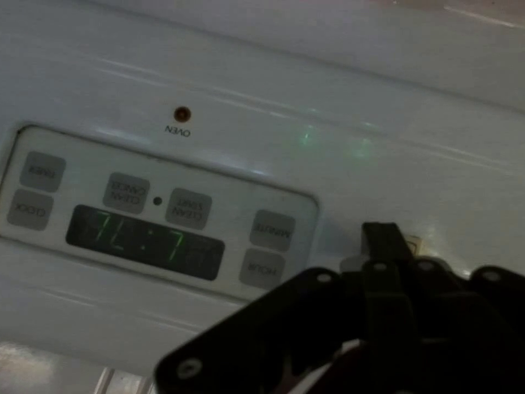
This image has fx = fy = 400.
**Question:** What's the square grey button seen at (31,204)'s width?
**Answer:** 1.8 cm

